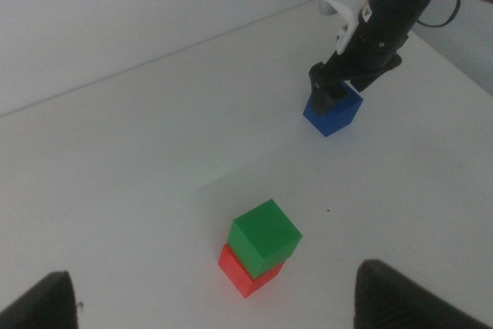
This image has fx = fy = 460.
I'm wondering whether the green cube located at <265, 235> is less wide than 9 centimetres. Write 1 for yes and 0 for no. 1
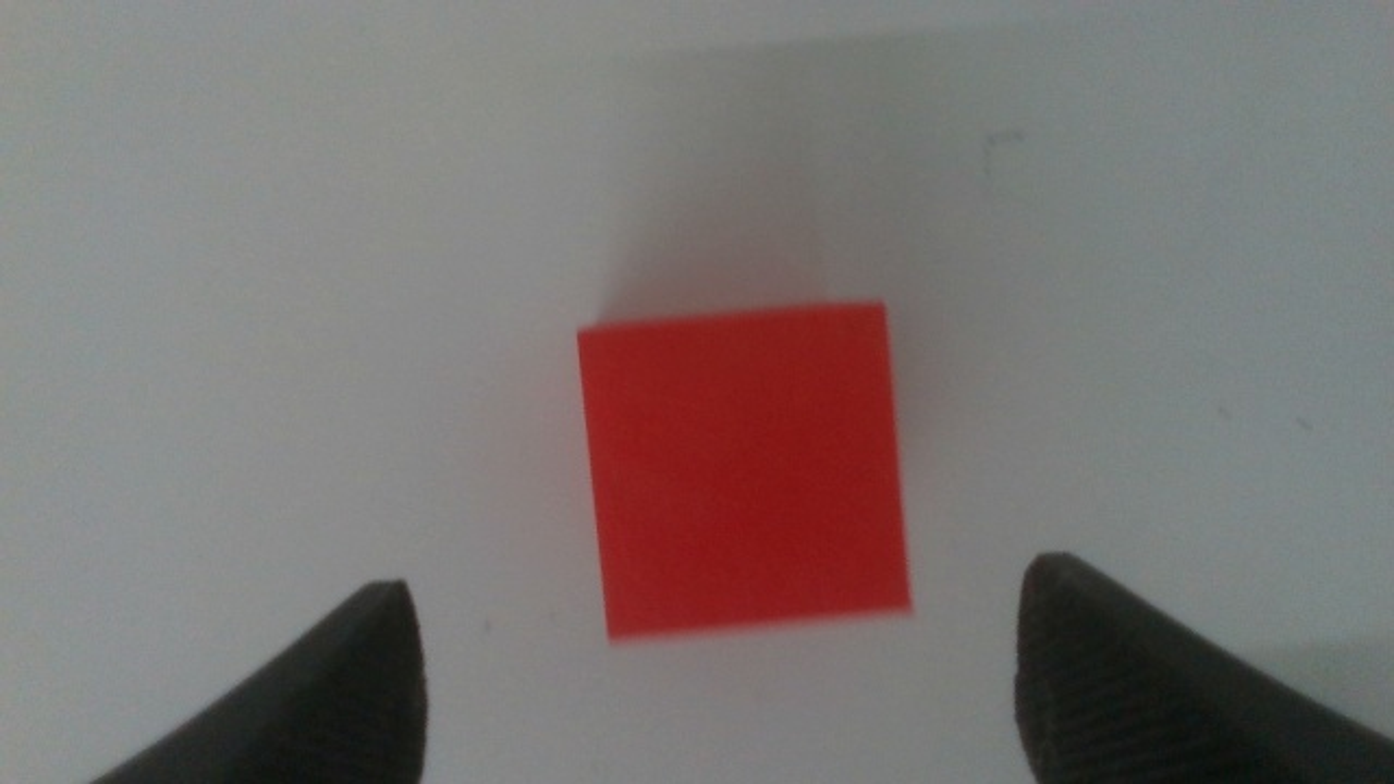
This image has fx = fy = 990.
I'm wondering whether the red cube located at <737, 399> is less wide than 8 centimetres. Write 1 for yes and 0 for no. 1
